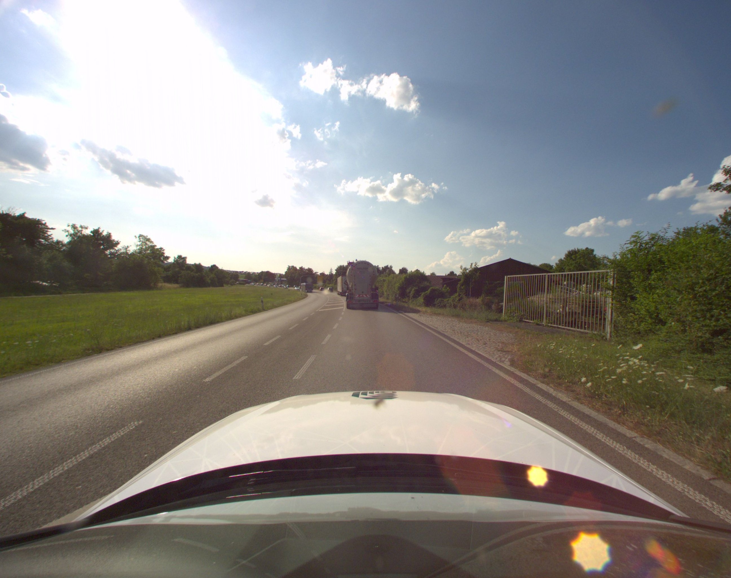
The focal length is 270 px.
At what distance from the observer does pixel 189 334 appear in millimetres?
10012

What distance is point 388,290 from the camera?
3609cm

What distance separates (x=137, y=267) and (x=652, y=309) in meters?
83.8

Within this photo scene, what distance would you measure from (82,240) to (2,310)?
150ft

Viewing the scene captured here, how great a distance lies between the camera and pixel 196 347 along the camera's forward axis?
24.6 feet

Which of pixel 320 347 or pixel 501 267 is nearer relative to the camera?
pixel 320 347

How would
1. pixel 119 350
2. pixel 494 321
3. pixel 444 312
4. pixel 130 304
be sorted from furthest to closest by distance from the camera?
1. pixel 130 304
2. pixel 444 312
3. pixel 494 321
4. pixel 119 350

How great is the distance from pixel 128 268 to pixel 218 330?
71.9 metres

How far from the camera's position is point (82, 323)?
47.9ft

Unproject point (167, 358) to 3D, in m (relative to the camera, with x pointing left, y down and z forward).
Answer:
(4.74, 1.63, 6.39)

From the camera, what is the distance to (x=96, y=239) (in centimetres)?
5903

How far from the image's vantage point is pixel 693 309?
5387 mm

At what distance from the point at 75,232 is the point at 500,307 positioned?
78.4 meters

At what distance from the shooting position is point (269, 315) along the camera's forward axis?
17.3m

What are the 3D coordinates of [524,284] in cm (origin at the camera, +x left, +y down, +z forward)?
(-919, -17, 1631)

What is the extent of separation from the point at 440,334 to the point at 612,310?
628cm

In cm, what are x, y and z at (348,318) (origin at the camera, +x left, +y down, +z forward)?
(117, 163, 1469)

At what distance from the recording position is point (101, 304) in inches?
1128

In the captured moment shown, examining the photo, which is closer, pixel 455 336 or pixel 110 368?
pixel 110 368

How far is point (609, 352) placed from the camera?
6.28 metres

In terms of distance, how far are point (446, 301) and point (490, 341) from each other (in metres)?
13.6

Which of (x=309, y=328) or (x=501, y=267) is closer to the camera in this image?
(x=309, y=328)

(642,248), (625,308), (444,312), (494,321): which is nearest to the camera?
(642,248)
